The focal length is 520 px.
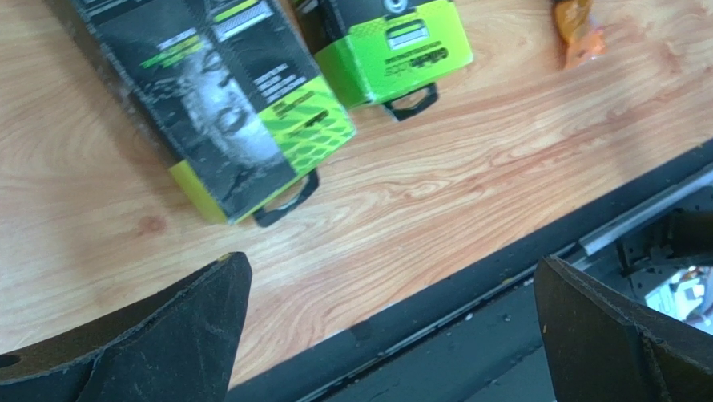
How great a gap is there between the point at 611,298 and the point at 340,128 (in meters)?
0.24

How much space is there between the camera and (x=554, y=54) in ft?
1.63

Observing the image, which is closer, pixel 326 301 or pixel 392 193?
pixel 326 301

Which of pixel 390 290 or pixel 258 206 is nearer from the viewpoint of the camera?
pixel 258 206

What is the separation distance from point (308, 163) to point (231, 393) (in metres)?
0.16

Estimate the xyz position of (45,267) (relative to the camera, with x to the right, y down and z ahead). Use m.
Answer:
(-0.171, 0.037, 0.297)

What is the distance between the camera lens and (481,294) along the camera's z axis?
1.491 feet

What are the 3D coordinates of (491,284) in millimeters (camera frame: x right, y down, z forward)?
(121, 75, 459)

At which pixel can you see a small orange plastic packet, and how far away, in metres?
(577,24), 0.491 metres

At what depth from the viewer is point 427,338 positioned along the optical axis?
41.6 centimetres

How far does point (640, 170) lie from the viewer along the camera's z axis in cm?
55.5

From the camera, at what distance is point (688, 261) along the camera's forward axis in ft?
1.76

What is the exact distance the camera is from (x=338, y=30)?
33.1cm

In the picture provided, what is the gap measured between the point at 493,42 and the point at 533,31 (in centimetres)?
5.6

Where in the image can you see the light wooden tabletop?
(18, 207)

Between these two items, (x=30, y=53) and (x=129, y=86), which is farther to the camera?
(x=30, y=53)

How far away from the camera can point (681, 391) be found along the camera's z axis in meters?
0.07

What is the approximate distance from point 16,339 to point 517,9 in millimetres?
457

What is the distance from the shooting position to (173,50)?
0.28m
